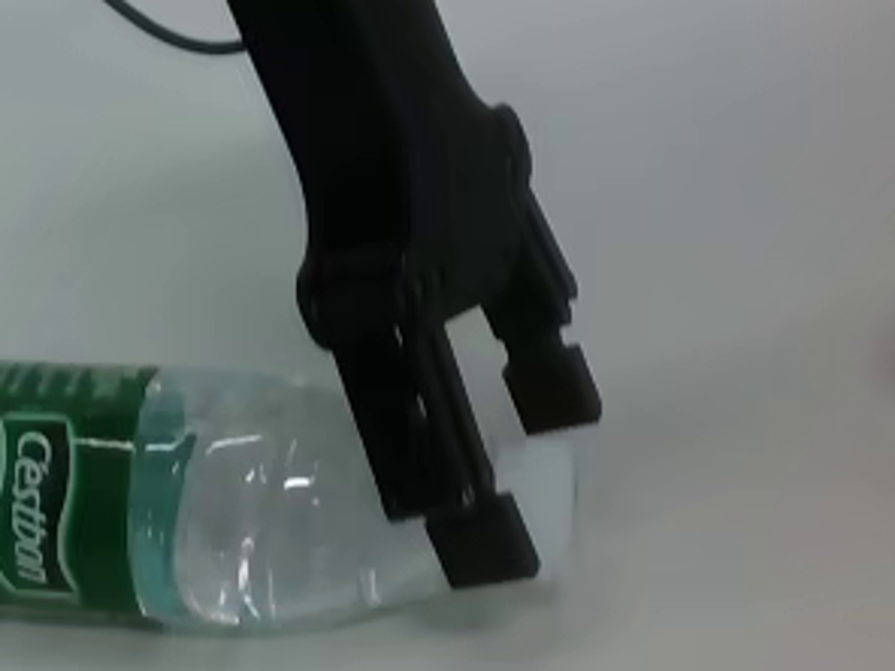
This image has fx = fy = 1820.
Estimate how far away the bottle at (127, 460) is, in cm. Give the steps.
Physical size: about 5.7 cm
Edges: (121, 617), (132, 369)
Apparent size = sqrt((132 - 121)^2 + (617 - 369)^2) = 248 px
Distance = focal length * physical size / apparent size = 1820 * 5.7 / 248 = 41.8 cm
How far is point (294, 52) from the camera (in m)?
0.354
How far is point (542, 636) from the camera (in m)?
0.422
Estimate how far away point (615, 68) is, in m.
0.674
